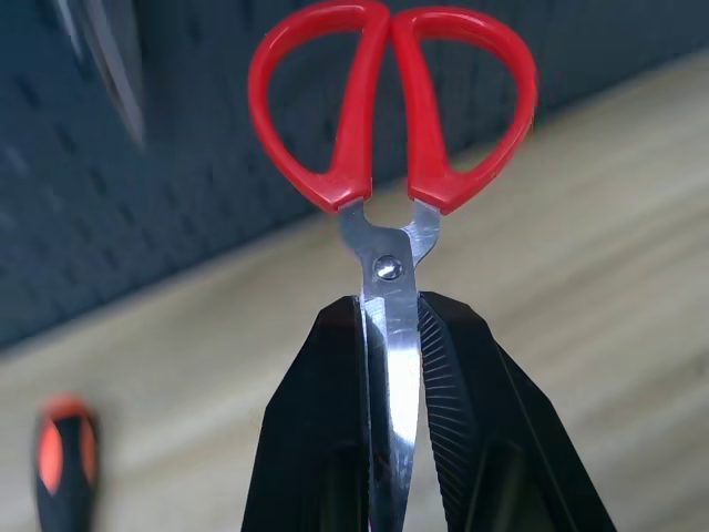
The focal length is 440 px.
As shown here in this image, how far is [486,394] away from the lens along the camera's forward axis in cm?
6.5

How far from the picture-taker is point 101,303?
29.7 cm

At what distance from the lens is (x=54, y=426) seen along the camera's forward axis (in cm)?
23.7

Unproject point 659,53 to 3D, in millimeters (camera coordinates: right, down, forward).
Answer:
(223, -157, 314)

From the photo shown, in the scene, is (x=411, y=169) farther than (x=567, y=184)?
No

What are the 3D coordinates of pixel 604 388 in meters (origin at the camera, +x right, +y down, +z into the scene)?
(0.122, 0.059, 0.212)

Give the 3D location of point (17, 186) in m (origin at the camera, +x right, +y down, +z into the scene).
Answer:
(-0.169, -0.041, 0.215)

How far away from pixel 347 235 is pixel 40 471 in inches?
9.25

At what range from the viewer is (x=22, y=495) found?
231mm

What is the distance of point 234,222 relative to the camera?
286mm

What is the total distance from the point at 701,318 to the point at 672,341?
2.2cm

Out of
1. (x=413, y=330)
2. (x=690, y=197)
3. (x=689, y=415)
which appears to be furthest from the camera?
(x=690, y=197)

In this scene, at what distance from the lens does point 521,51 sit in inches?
4.54

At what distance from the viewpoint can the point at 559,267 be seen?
25.4 centimetres

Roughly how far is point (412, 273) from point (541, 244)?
0.195m

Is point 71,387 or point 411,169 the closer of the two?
point 411,169

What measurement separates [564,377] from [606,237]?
96 mm

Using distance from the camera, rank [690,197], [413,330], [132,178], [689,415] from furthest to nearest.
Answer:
[690,197] → [132,178] → [689,415] → [413,330]

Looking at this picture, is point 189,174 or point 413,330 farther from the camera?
point 189,174

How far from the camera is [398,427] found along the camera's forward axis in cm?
8.5

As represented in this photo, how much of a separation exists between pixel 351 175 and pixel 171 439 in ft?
0.656

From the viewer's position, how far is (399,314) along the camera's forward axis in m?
0.093

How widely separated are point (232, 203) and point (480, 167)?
200 mm
